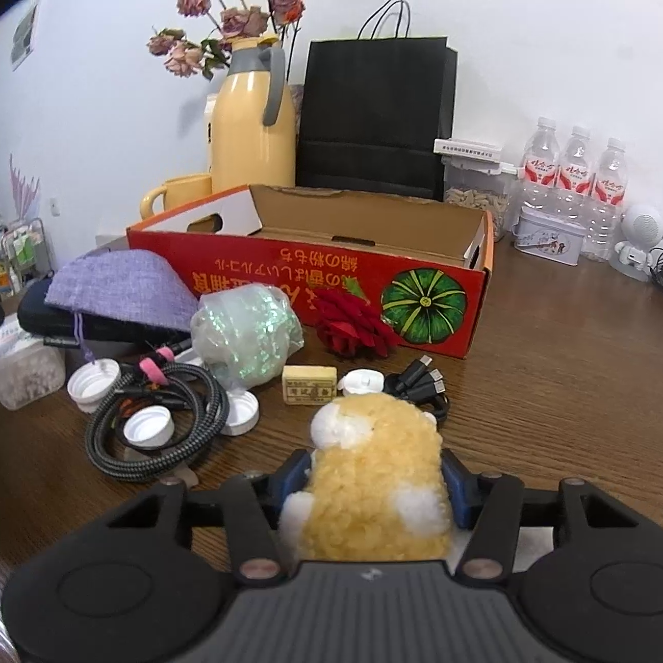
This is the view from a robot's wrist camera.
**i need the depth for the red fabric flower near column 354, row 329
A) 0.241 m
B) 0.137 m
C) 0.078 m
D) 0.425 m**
A)

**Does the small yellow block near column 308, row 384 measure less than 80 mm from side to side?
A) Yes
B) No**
A)

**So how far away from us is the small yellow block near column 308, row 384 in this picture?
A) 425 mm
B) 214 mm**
B)

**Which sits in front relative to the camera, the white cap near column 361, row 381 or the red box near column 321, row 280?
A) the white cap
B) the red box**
A)

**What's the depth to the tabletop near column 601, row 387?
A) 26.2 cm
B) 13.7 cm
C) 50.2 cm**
A)

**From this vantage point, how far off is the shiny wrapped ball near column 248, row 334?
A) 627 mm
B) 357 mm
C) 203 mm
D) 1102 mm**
C)

